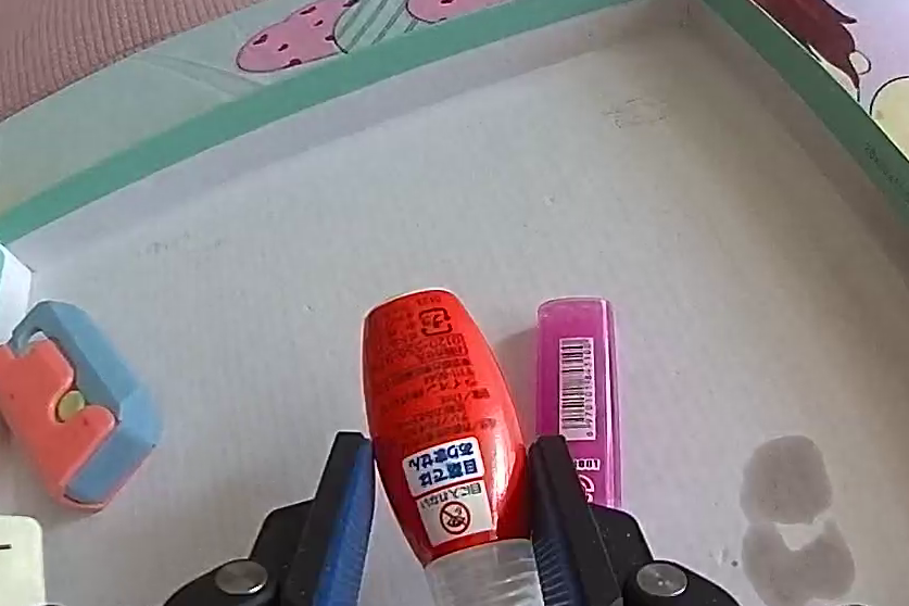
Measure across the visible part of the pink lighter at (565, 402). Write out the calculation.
True size ≈ 1.9 cm
Edges: (537, 402), (616, 402)
Size in pixels = 616 - 537 = 79 px
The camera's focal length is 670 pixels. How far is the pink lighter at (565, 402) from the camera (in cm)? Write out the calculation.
Depth = focal length · true size / size in pixels = 670 · 1.9 / 79 = 16.1 cm
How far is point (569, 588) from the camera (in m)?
0.083
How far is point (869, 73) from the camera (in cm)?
20.0
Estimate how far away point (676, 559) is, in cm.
13.5
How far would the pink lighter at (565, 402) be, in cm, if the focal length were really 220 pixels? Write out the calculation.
Depth = focal length · true size / size in pixels = 220 · 1.9 / 79 = 5.3 cm
